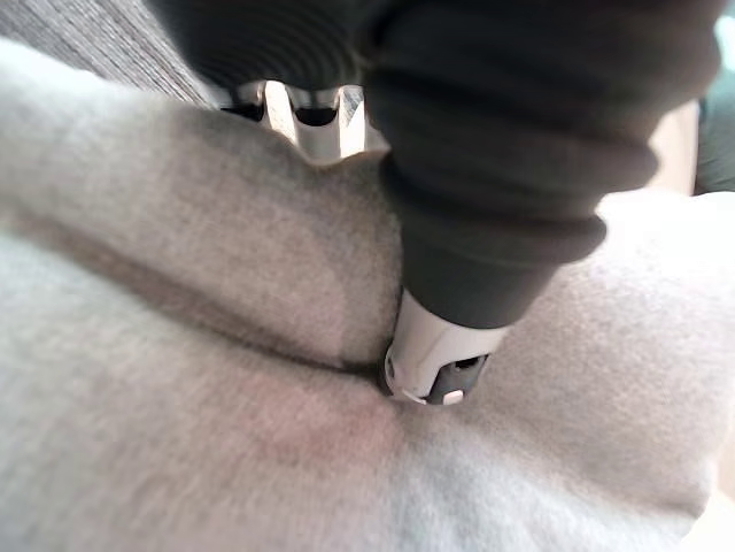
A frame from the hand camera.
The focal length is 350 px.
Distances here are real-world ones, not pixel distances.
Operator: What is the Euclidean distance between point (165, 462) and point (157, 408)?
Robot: around 1.2 centimetres
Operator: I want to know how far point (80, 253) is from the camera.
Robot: around 9.3 centimetres
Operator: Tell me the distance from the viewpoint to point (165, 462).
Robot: around 7.6 centimetres
